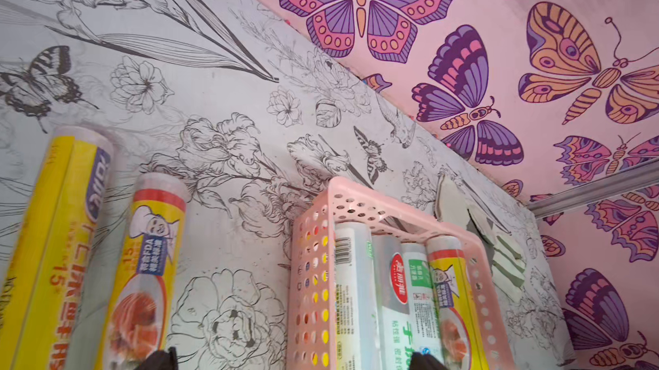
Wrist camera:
how far forward must the claw go to be level with the basket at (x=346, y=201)
Answer: Roughly 0.191m
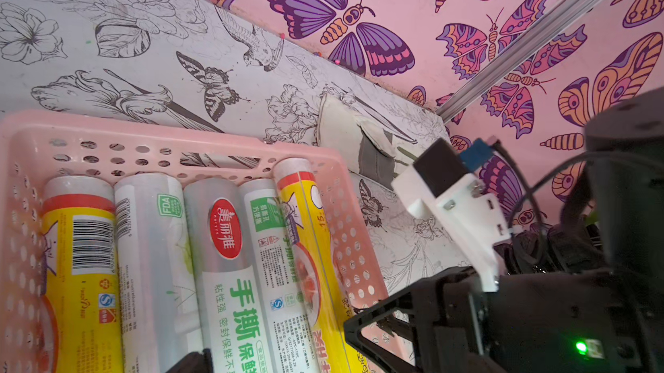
how far forward must the claw go to be level with the basket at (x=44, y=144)
Answer: Roughly 0.108m
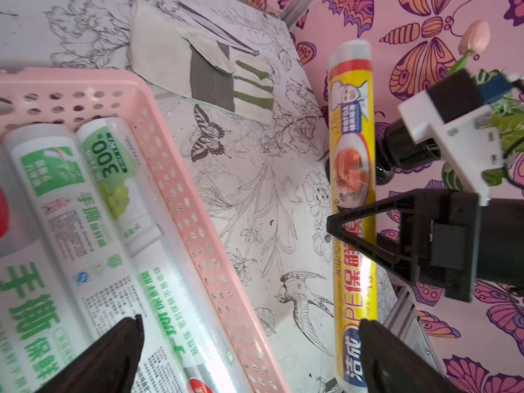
how far forward must the claw go to be level with the basket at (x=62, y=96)
Answer: Roughly 0.132m
